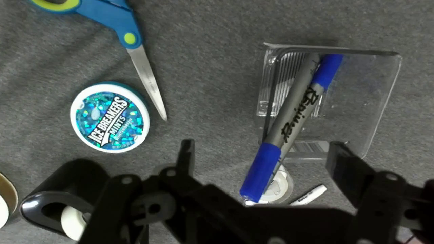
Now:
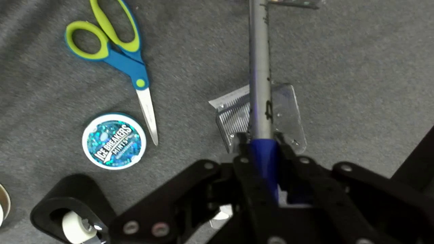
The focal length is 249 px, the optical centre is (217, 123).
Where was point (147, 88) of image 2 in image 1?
[140, 46]
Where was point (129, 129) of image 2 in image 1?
[124, 102]
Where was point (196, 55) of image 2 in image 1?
out of view
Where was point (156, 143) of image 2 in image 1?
[164, 118]
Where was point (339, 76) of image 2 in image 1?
out of view
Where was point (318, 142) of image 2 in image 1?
[392, 103]
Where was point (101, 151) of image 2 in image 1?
[95, 132]
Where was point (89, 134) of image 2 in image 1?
[77, 111]
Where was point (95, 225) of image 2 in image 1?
hidden
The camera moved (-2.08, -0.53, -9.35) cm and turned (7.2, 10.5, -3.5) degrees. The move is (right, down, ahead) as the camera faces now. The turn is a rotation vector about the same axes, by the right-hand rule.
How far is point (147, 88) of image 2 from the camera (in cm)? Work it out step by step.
Same point in image 1: (140, 46)
Lens distortion: small
With the camera's turn undone = (140, 46) rotated by (-7.2, -10.5, 3.5) degrees = (94, 69)
Parallax in x = 94 − 147 = -53 px
Pixels from centre = 94 − 217 = -123 px
Depth = (focal length × move right − pixels from centre × move ahead) ÷ parallax = (249 × (-2.08) − (-123) × (-9.35)) ÷ (-53) = (-517.92 − 1150.05) ÷ (-53) = -1667.97 ÷ (-53) = 31.5 cm
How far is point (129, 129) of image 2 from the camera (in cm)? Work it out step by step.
Same point in image 1: (124, 102)
Lens distortion: small
With the camera's turn undone = (124, 102) rotated by (-7.2, -10.5, 3.5) degrees = (69, 125)
Parallax in x = 69 − 129 = -60 px
Pixels from centre = 69 − 217 = -148 px
Depth = (focal length × move right − pixels from centre × move ahead) ÷ parallax = (249 × (-2.08) − (-148) × (-9.35)) ÷ (-60) = (-517.92 − 1383.8) ÷ (-60) = -1901.72 ÷ (-60) = 31.7 cm
